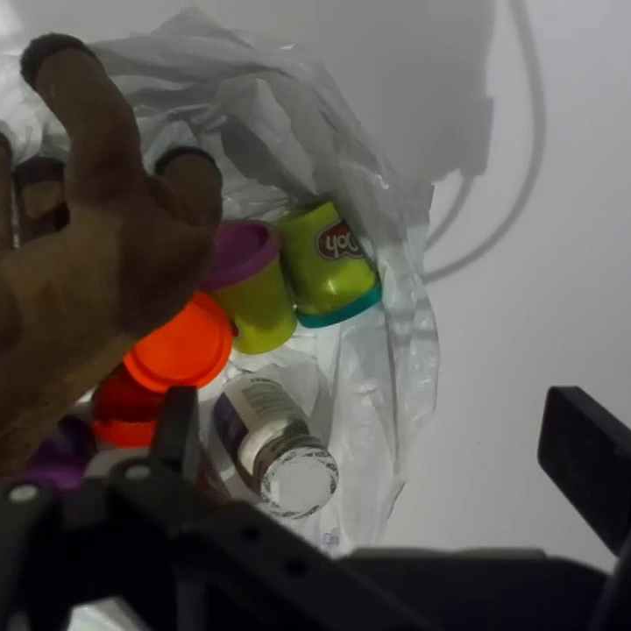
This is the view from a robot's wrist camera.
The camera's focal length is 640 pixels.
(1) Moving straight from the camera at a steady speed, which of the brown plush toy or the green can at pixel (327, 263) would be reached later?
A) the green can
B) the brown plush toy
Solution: A
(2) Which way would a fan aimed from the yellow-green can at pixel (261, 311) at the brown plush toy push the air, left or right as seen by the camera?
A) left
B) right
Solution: A
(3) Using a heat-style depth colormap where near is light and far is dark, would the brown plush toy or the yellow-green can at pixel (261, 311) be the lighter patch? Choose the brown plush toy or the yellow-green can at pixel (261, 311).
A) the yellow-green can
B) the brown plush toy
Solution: B
